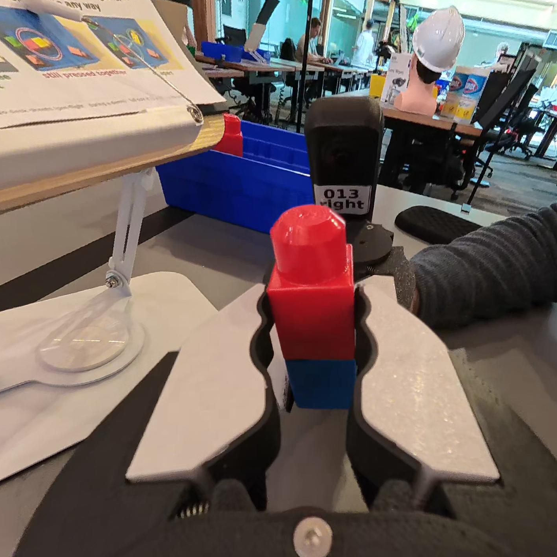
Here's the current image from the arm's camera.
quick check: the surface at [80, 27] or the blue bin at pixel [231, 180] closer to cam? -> The surface at [80, 27]
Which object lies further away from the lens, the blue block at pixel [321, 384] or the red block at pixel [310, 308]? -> The blue block
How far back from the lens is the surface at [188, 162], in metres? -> 0.480 m
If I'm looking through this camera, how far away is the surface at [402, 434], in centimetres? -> 6.2 cm
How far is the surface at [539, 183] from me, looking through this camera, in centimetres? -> 400.3 cm
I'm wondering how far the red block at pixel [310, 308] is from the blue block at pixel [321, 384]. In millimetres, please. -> 46 mm
